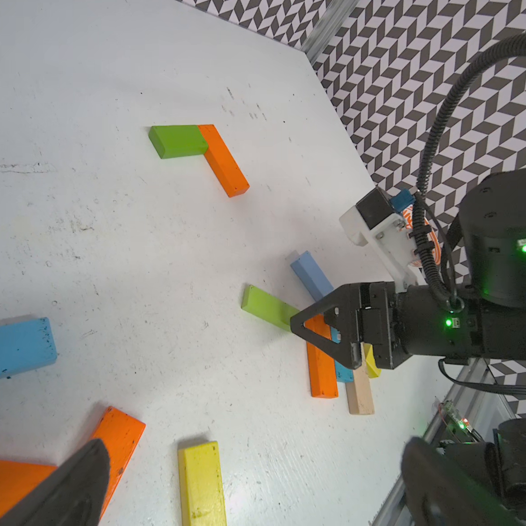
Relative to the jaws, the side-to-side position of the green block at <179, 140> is seven centimetres left.
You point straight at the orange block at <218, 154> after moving three centimetres left and four centimetres up.
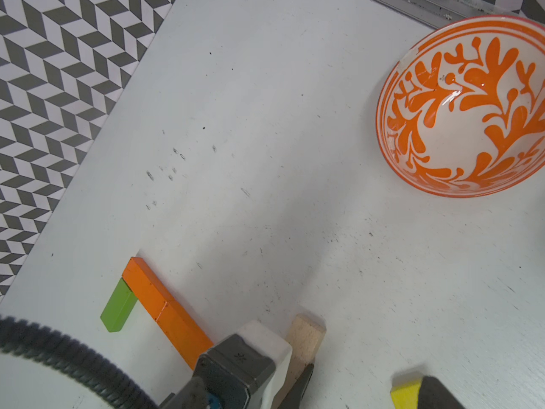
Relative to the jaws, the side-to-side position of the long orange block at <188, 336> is eleven centimetres left.
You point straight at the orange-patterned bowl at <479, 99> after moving fifteen centimetres right and seven centimetres up.
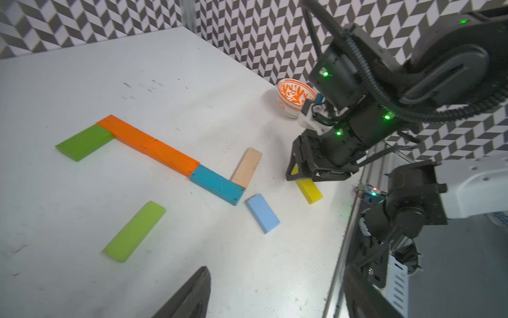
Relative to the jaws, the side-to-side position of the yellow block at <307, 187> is eight centimetres right.
